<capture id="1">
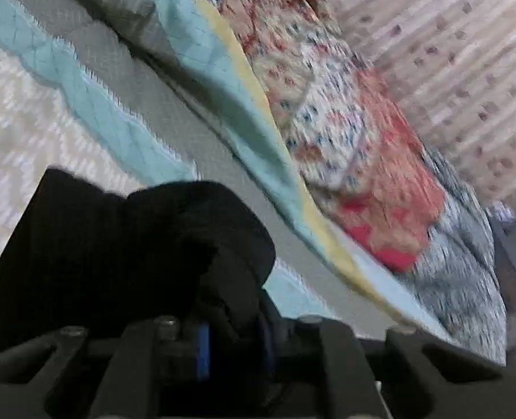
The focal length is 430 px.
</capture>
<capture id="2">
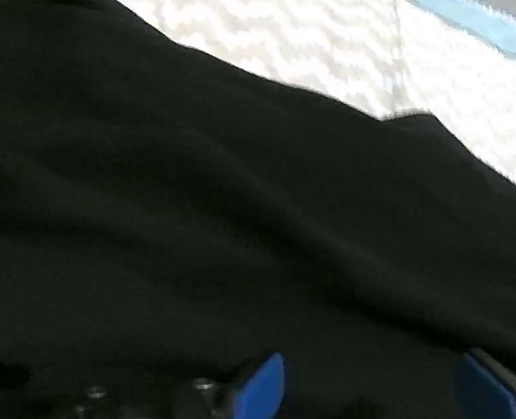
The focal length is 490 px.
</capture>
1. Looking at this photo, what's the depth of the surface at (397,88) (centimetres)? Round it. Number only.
34
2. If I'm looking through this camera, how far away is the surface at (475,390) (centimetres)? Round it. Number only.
11
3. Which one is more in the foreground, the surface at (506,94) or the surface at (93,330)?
surface at (93,330)
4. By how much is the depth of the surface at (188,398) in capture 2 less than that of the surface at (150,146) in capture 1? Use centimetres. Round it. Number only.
39
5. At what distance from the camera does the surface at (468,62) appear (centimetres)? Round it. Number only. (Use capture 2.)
41
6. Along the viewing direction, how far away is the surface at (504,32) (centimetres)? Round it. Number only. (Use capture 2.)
47
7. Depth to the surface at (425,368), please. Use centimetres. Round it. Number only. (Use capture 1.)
8
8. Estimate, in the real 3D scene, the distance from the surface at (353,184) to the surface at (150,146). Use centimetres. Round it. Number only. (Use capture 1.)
36
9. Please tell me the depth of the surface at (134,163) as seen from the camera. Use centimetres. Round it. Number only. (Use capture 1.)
44
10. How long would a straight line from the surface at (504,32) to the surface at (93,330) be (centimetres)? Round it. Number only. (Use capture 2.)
51
